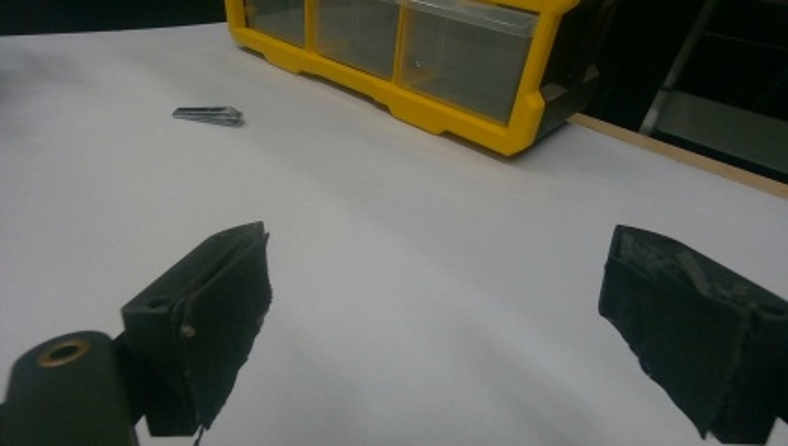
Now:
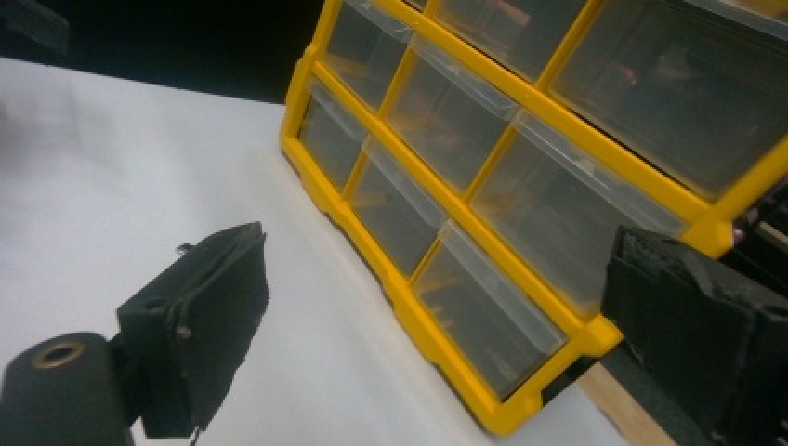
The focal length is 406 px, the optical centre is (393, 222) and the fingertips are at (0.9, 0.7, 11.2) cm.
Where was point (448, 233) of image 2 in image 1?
out of view
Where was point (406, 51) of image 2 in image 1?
out of view
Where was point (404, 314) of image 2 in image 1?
[402, 108]
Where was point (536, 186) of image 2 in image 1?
out of view
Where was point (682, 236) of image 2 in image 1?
out of view
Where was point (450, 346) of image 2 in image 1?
[454, 109]
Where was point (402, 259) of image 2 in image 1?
[381, 67]
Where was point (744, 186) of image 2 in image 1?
out of view
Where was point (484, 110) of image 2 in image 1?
out of view
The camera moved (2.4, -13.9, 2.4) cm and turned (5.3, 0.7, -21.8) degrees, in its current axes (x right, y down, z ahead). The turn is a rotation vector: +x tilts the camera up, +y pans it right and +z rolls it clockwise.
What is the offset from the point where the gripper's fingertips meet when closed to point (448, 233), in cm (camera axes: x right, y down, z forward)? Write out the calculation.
Match in image 1: out of view, so can't triangulate
Estimated depth ≈ 30.8 cm
Right of the camera = (x - centre x) × depth / focal length = (448 - 393) × 30.8 / 406 = 4.2 cm
Down from the camera = (y - centre y) × depth / focal length = (233 - 222) × 30.8 / 406 = 0.8 cm
Offset = (right, down, depth) - fingertips = (4.2, 0.8, 30.8) - (0.9, 0.7, 11.2) = (3.3, 0.1, 19.6) cm
Is that point where the fingertips would close? no
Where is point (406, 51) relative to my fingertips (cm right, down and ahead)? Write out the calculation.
Match in image 1: out of view, so can't triangulate
Estimated depth ≈ 33.3 cm
Right of the camera = (x - centre x) × depth / focal length = (406 - 393) × 33.3 / 406 = 1.1 cm
Down from the camera = (y - centre y) × depth / focal length = (51 - 222) × 33.3 / 406 = -14.0 cm
Offset = (right, down, depth) - fingertips = (1.1, -14.0, 33.3) - (0.9, 0.7, 11.2) = (0.2, -14.7, 22.1) cm
Is that point where the fingertips would close? no
